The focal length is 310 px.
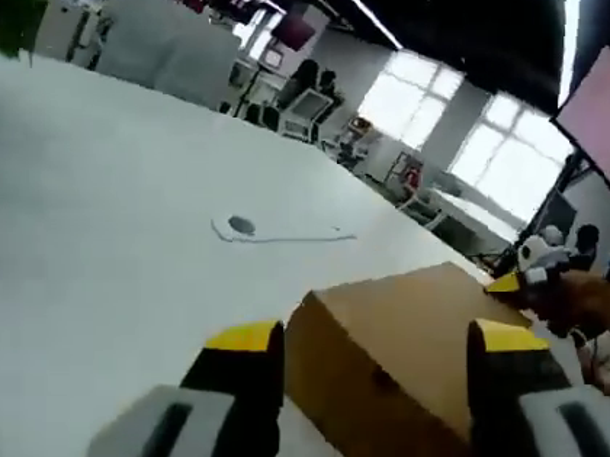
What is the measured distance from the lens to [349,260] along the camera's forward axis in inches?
14.10

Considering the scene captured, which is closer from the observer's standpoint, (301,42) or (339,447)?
(339,447)

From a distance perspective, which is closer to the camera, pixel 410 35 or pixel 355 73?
pixel 410 35

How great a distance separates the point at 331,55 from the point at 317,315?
261.71 inches

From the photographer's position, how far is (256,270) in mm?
255

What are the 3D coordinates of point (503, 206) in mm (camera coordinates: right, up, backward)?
(3127, 283, -4148)

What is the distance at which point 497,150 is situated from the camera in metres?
4.18

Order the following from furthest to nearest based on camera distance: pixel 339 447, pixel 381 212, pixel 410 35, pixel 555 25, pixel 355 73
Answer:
pixel 355 73
pixel 410 35
pixel 555 25
pixel 381 212
pixel 339 447

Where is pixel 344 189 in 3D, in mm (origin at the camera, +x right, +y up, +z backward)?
(86, 85, -658)

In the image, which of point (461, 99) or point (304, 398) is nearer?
point (304, 398)

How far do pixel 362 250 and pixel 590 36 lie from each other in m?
3.18

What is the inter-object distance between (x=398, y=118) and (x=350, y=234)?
209.82 inches

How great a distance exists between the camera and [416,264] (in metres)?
0.45

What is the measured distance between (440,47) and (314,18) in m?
2.55

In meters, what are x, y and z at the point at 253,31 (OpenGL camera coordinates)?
(-1.171, 3.663, -4.945)

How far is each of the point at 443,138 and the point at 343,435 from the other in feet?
17.58

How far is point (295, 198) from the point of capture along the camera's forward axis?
0.46 meters

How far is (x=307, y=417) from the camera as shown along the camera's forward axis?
149 mm

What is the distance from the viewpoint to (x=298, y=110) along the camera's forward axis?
2.88 meters

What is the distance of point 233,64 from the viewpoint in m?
0.82

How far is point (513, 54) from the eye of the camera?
2.91m

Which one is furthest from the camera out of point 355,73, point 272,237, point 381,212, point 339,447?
point 355,73

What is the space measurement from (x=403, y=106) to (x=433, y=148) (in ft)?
3.29
